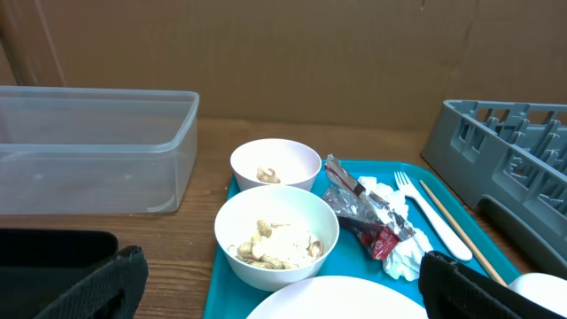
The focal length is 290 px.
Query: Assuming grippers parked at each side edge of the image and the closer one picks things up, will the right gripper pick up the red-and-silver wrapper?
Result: yes
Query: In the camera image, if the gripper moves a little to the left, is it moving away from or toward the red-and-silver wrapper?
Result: away from
